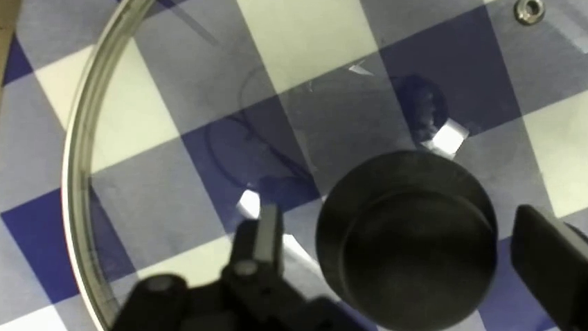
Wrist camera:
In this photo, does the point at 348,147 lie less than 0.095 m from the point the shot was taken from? No.
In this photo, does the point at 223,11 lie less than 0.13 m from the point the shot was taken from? No.
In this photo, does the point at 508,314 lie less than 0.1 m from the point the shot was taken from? No.
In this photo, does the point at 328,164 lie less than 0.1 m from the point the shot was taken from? No.
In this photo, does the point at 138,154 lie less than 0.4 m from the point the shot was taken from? Yes.
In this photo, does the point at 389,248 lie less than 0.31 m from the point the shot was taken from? Yes.
